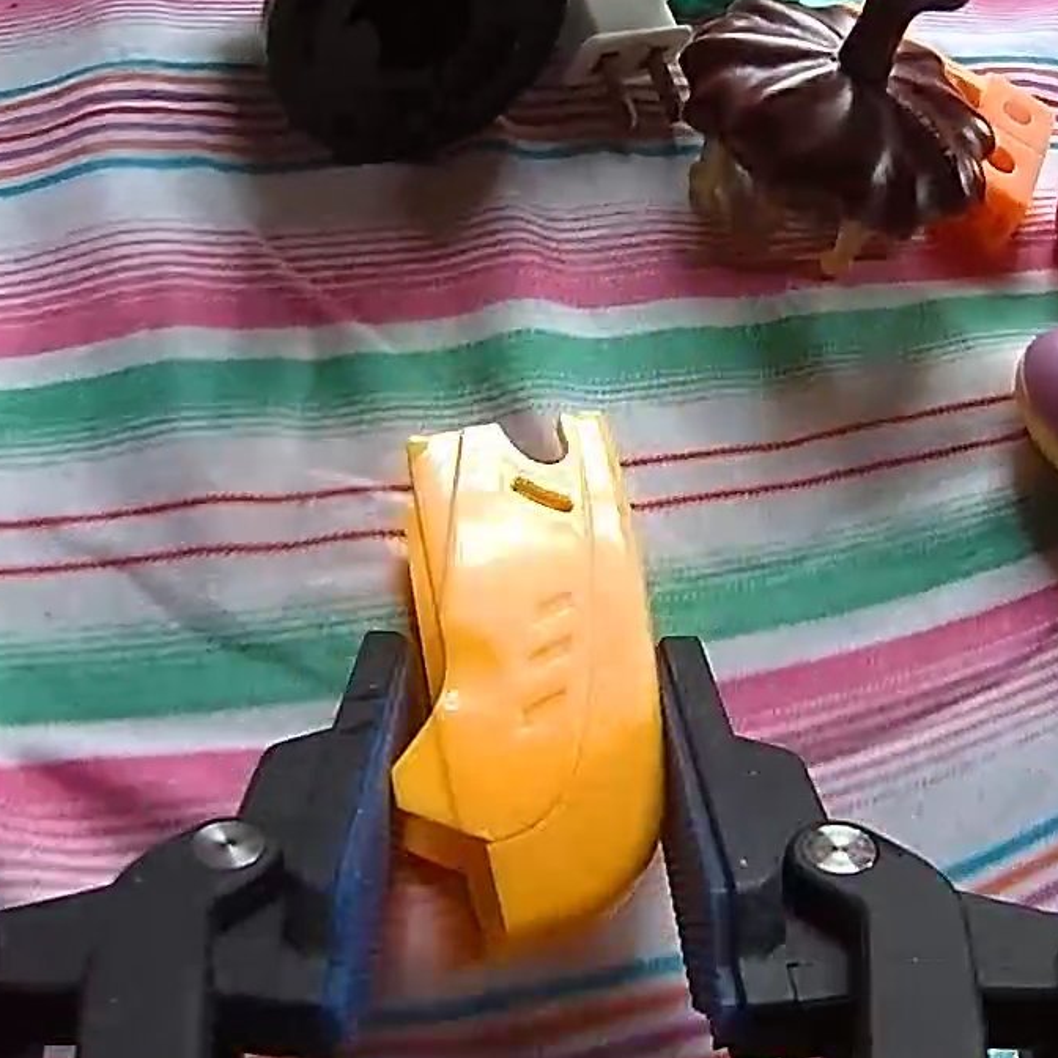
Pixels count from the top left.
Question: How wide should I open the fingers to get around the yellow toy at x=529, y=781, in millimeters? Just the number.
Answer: 26

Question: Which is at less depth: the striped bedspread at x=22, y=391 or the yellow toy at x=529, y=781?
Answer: yellow toy

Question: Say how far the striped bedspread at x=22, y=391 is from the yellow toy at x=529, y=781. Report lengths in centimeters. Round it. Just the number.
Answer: 11

